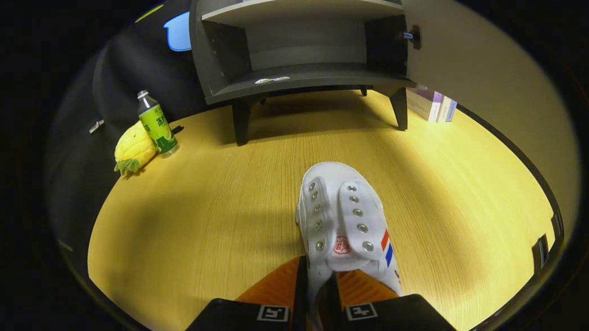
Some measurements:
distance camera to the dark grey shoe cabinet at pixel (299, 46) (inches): 17.1
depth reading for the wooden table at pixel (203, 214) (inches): 8.8
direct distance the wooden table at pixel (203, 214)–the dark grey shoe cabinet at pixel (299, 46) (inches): 21.2
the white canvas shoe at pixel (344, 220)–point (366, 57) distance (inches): 22.0
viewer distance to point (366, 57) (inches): 17.2
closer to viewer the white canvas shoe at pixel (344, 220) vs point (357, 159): white canvas shoe at pixel (344, 220)
